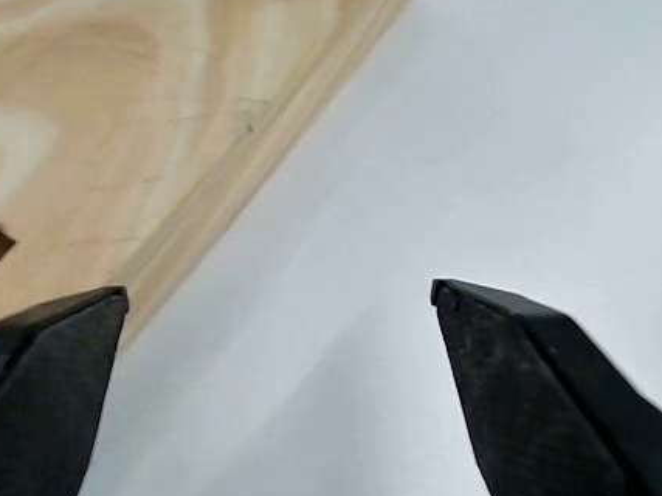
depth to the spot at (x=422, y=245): 15.2 centimeters.
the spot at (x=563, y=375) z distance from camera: 6.4 centimeters.
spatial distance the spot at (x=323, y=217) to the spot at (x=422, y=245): 3.3 centimeters.
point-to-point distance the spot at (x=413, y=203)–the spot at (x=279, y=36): 7.0 centimeters.
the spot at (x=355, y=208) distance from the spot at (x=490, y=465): 9.2 centimeters.
